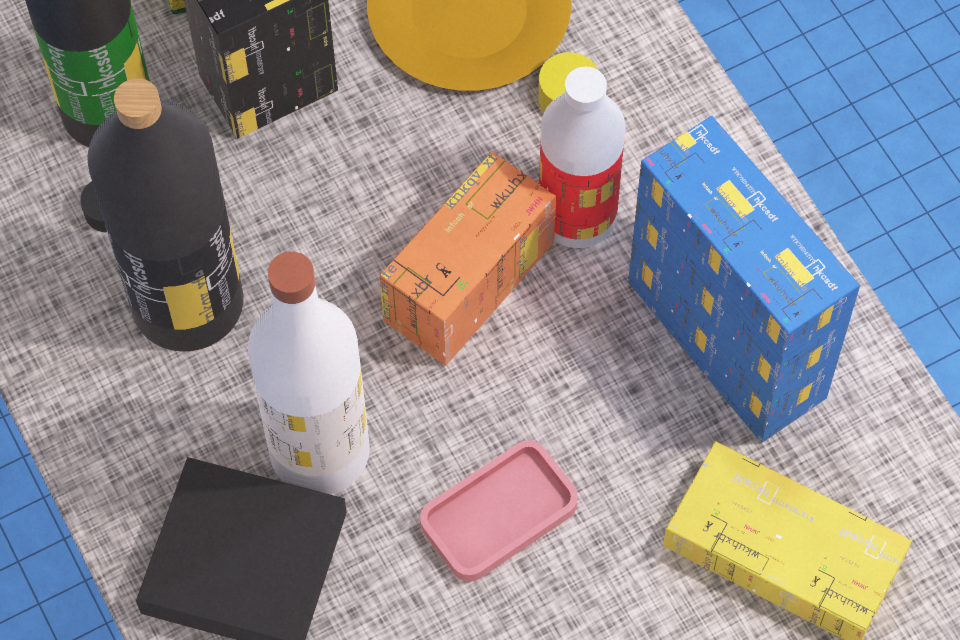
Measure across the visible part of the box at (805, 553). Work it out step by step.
Real size ≈ 16.1 cm
Opposite edges: (686, 493), (885, 593)
Size in the image = √((885 - 686)² + (593 - 493)²) = 223 px
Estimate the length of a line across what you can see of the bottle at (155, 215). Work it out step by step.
Real size ≈ 8.6 cm
Opposite edges: (106, 226), (224, 201)
Size in the image = √((224 - 106)² + (226 - 201)²) = 121 px
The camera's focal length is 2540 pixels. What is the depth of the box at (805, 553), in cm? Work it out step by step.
Distance from the camera = focal length × real size / size in the image = 2540 × 16.1 / 223 = 183.4 cm
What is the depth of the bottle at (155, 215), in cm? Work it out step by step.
Distance from the camera = focal length × real size / size in the image = 2540 × 8.6 / 121 = 180.5 cm
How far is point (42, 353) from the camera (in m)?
1.958
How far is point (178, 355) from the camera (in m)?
1.956
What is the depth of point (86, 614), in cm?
260.5
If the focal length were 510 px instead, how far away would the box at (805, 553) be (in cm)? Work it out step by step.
Distance from the camera = focal length × real size / size in the image = 510 × 16.1 / 223 = 36.8 cm
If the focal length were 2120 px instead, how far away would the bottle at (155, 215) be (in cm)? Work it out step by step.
Distance from the camera = focal length × real size / size in the image = 2120 × 8.6 / 121 = 150.7 cm
